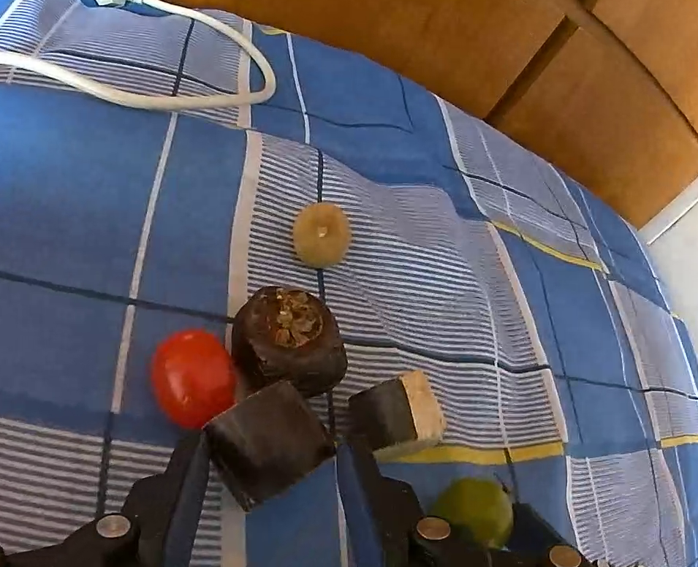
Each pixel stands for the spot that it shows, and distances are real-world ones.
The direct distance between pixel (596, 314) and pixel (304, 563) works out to 11.5 in.
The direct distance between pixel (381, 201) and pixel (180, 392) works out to 6.0 in.
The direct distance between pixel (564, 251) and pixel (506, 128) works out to 6.9 in.
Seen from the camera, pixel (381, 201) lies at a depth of 9.3 in.
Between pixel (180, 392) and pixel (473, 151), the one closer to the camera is pixel (180, 392).
